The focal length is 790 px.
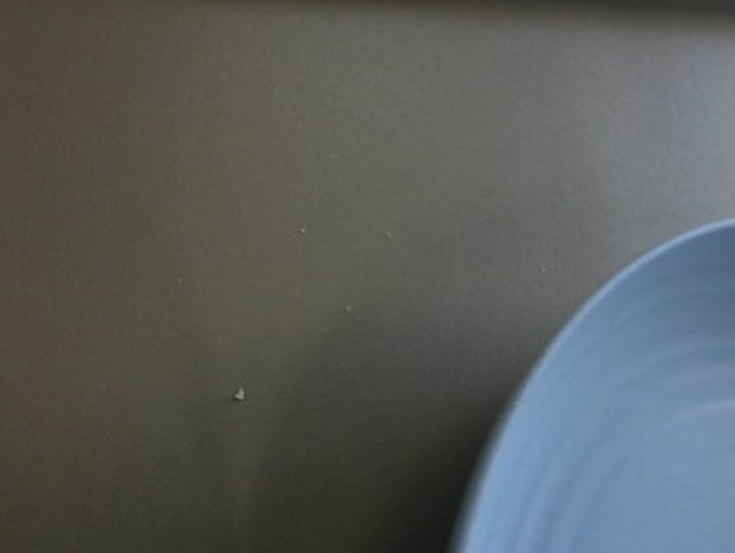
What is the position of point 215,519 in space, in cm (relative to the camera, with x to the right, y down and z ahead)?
(-3.5, 5.5, 18.1)

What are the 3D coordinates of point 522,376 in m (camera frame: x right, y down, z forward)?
(0.042, 0.027, 0.216)

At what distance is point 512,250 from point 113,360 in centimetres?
11.1

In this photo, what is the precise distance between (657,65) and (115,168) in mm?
176

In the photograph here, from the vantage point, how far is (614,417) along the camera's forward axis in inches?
7.87

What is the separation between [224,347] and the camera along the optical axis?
0.629ft

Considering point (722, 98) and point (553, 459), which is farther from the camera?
point (722, 98)

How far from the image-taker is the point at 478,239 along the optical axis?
8.74 inches

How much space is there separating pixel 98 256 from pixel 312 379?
5.9 centimetres

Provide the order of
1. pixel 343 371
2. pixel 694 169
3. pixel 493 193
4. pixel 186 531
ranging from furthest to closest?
pixel 694 169 → pixel 493 193 → pixel 343 371 → pixel 186 531

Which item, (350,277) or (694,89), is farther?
(694,89)

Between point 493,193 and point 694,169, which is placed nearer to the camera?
point 493,193

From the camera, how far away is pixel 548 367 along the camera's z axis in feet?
0.598

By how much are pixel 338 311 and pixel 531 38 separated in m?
0.110

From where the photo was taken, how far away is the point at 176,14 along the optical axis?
209 mm

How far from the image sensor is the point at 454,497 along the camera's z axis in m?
0.201

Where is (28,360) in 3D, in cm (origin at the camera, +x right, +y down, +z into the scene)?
(-7.5, 1.9, 17.7)

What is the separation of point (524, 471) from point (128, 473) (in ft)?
0.295

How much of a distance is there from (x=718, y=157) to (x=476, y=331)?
0.111 metres

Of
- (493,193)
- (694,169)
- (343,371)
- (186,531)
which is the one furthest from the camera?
(694,169)

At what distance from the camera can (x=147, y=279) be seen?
19.0cm

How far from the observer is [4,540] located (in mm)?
167

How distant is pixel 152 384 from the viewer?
0.604 feet
